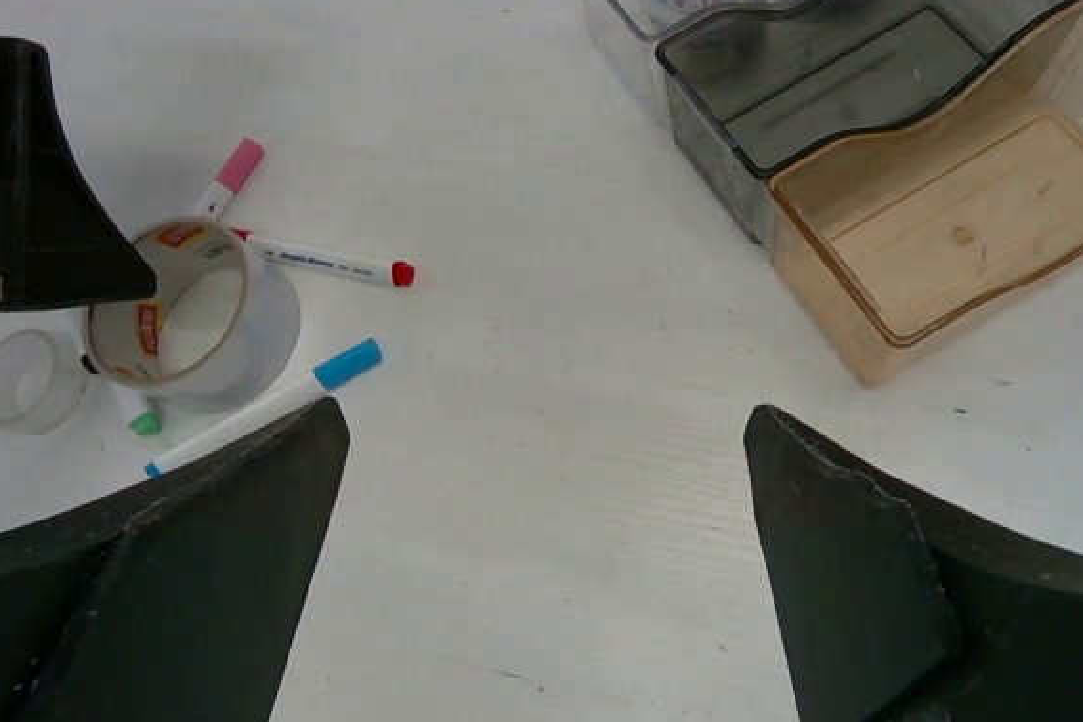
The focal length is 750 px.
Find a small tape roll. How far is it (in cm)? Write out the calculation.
Location: (18, 382)
Edges: (21, 434), (39, 329)
Span in the image = sqrt((39 - 21)^2 + (434 - 329)^2) = 107 px
Actual span: about 5.6 cm
Distance = focal length * actual span / span in the image = 750 * 5.6 / 107 = 39.3 cm
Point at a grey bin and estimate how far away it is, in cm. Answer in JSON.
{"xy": [881, 33], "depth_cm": 37.0}
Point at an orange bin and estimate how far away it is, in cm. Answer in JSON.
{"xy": [976, 214], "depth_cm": 32.9}
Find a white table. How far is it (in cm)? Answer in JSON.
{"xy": [537, 157], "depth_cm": 38.2}
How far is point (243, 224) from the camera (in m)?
0.401
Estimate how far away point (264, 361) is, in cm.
35.6
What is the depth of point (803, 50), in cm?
36.1
